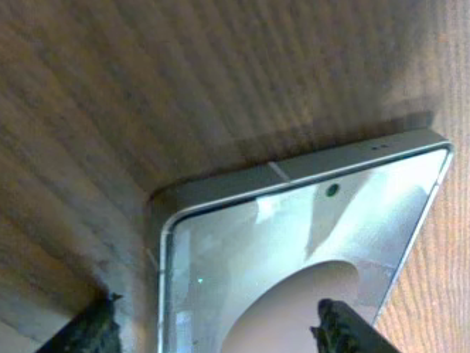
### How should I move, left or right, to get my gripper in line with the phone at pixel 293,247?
right

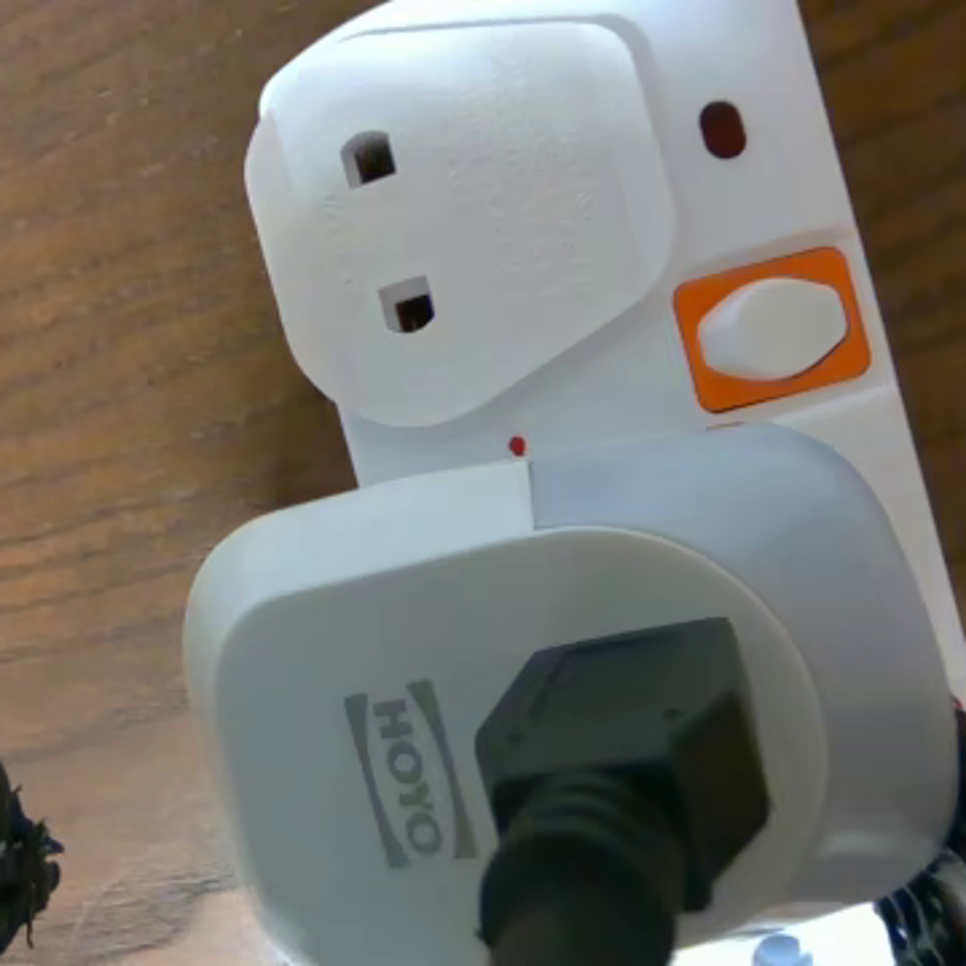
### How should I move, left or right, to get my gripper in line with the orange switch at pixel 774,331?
right

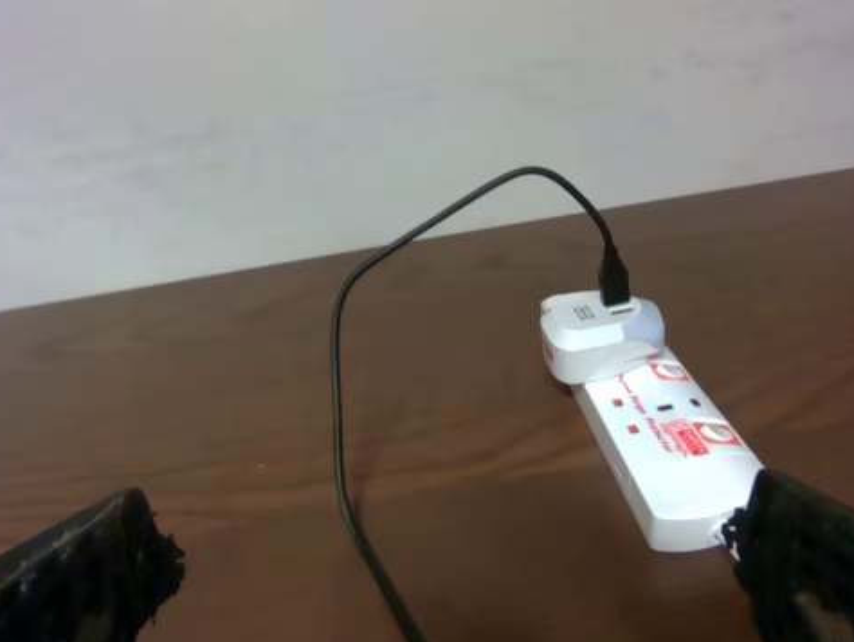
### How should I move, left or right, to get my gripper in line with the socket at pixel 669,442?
right

